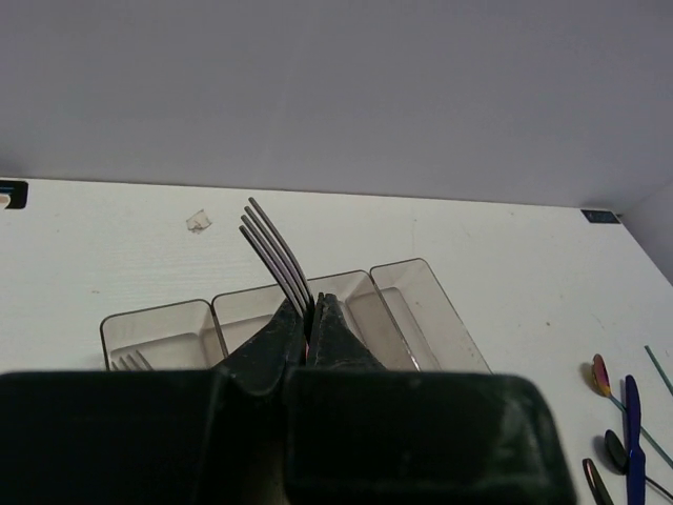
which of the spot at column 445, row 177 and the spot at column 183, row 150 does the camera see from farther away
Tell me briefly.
The spot at column 445, row 177 is further.
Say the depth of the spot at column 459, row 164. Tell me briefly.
Estimated at 22.4 inches.
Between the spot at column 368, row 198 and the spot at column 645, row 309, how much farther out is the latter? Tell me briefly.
4.0 inches behind.
